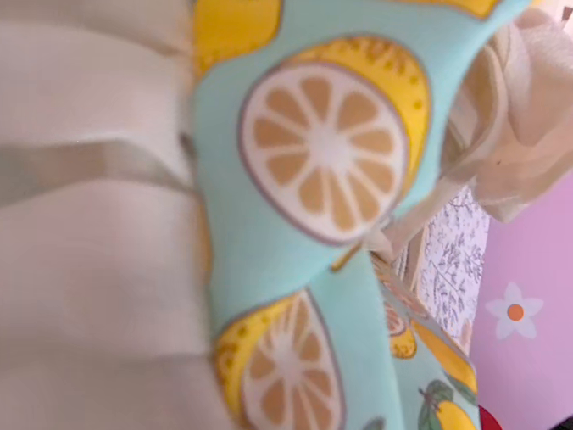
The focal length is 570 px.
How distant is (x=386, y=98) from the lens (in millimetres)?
68

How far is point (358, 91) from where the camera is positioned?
67 mm

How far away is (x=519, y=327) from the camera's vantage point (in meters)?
0.664

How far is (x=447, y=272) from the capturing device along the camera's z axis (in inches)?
21.41

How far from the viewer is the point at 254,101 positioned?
6.7 cm

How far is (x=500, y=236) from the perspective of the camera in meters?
0.695

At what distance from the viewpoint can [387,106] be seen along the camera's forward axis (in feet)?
0.222
